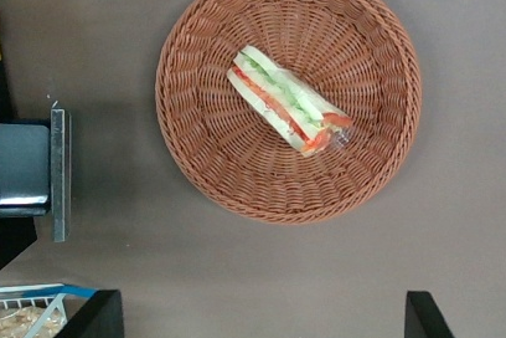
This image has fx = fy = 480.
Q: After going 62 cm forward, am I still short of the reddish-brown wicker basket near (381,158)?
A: No
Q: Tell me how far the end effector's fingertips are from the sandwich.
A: 34 cm
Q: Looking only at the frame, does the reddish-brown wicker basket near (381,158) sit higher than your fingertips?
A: Yes
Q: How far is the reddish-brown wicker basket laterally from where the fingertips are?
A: Right 11 cm
